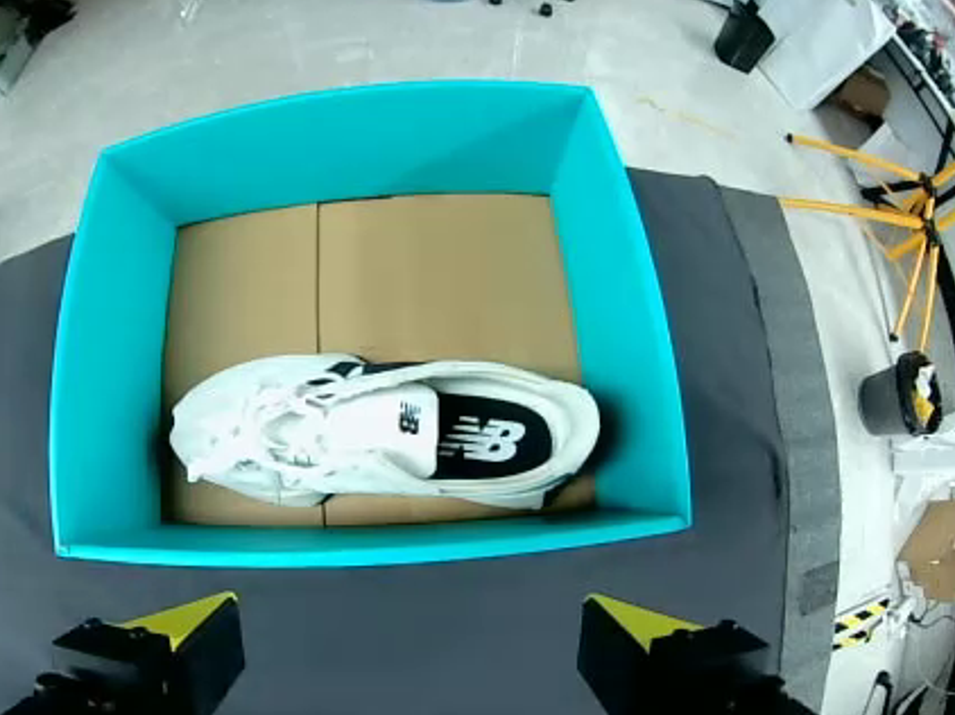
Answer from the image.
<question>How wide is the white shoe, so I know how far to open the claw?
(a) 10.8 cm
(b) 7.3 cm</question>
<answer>b</answer>
